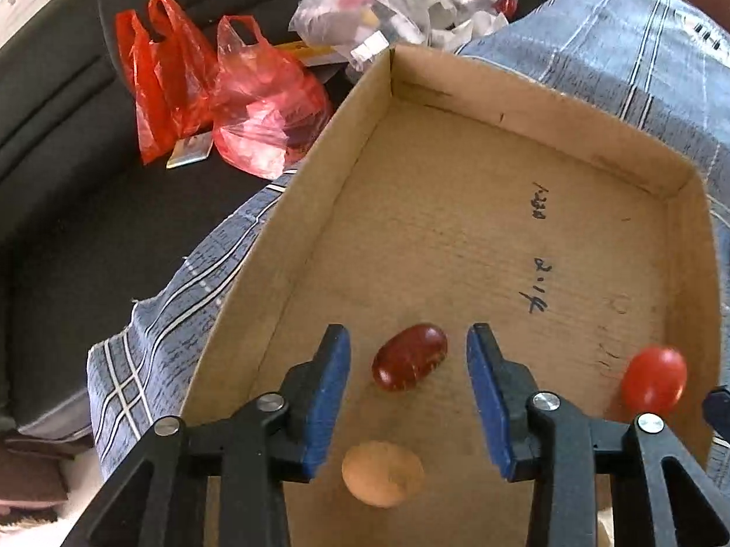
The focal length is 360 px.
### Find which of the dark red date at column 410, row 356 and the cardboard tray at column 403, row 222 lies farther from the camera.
The cardboard tray is further.

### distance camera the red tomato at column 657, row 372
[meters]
The red tomato at column 657, row 372 sits about 0.124 m away.

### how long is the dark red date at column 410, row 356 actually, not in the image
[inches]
Roughly 1.2 in.

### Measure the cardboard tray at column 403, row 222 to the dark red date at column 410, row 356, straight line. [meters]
It comes to 0.066 m.

